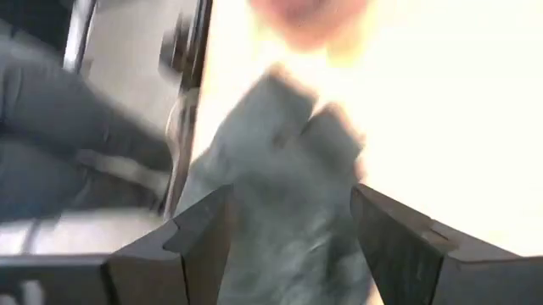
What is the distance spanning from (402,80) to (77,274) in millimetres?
332

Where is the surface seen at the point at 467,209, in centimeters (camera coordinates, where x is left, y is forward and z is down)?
(-18.4, 25.4, 5.2)

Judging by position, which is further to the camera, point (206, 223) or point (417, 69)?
point (417, 69)

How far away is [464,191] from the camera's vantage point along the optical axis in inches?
10.16

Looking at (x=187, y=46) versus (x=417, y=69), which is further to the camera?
(x=187, y=46)

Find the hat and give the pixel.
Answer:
(280, 169)

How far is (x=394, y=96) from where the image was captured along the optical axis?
0.302 m

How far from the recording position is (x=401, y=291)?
7.4cm

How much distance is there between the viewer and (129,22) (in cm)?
201.9

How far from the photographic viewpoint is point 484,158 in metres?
0.258

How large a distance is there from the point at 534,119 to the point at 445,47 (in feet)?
0.355

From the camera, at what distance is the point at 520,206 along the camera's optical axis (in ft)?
0.788

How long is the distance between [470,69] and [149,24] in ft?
6.909

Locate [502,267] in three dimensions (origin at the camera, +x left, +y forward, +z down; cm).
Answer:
(-3.9, 4.6, 1.9)

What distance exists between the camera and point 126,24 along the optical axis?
202.8cm

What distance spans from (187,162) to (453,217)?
31.9cm

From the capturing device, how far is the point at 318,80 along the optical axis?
0.341 meters

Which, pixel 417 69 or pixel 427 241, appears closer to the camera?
pixel 427 241
